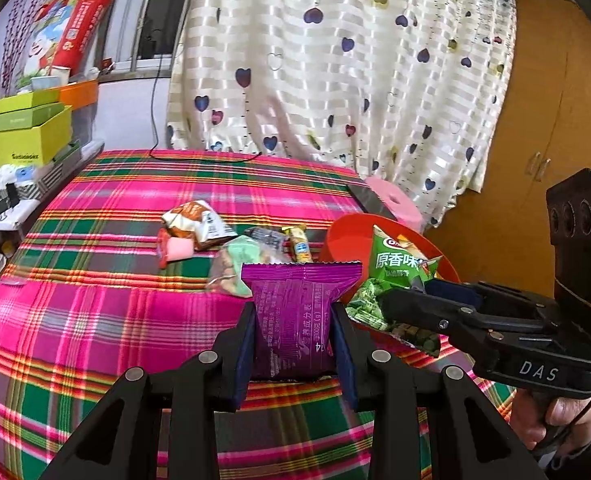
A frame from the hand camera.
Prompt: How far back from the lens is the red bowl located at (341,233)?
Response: 39.1 centimeters.

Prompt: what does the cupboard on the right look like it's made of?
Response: Wood, by the look of it

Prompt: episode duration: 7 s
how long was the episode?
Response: The episode lasted 7 s.

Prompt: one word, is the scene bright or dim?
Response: Bright

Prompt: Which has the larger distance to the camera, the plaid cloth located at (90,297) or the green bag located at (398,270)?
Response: The plaid cloth.

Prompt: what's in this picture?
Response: A black gripper is at a purple packet over a plaid-covered surface, with other snack packets, a red bowl and a curtain behind.

